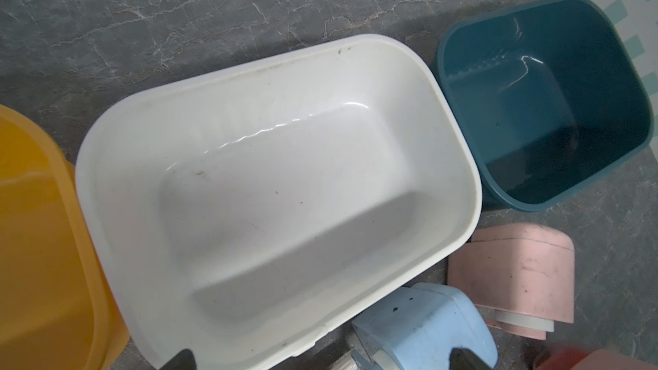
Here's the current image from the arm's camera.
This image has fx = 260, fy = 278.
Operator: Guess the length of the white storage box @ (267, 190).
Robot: I make the white storage box @ (267, 190) about 244 mm.
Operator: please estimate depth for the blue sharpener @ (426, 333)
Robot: 153 mm, roughly.
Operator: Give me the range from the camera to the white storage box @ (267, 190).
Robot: The depth is 218 mm.
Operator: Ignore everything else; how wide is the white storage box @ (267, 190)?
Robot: 164 mm wide.
